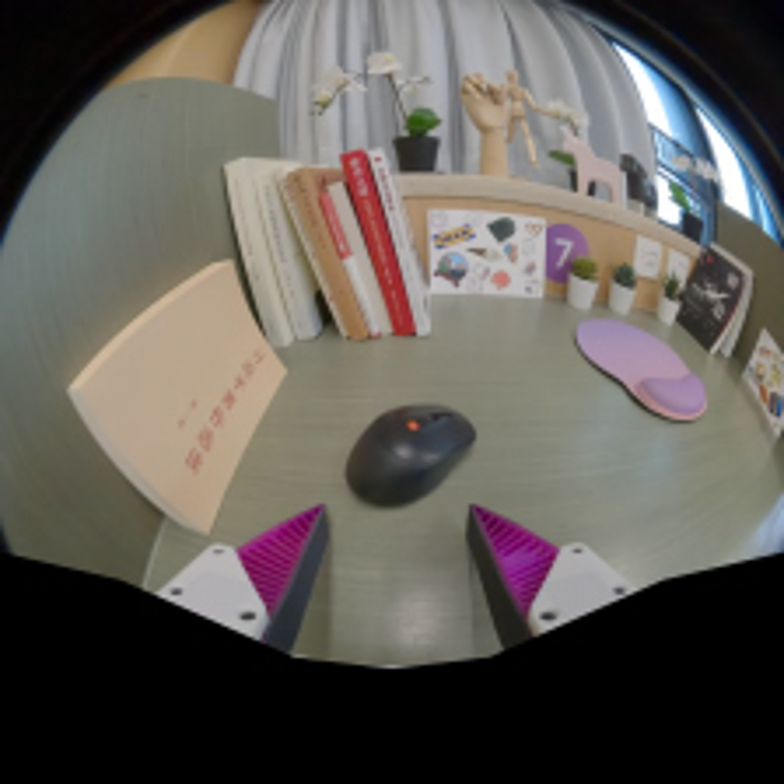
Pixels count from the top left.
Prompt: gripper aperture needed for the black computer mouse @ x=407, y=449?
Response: 6 cm

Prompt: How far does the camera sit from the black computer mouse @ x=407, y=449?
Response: 21 cm

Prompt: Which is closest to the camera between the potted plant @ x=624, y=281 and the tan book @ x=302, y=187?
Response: the tan book

